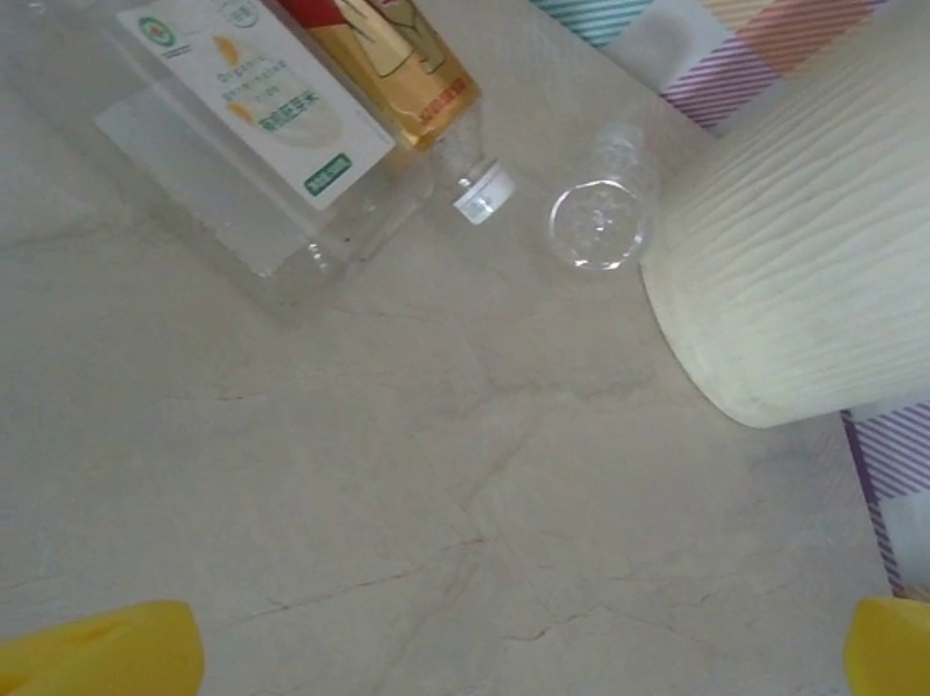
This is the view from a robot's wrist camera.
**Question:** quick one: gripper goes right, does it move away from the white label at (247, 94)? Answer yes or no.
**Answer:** Yes

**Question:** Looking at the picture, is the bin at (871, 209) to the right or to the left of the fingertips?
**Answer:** right

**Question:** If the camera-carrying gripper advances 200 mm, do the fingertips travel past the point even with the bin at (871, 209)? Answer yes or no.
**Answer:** No

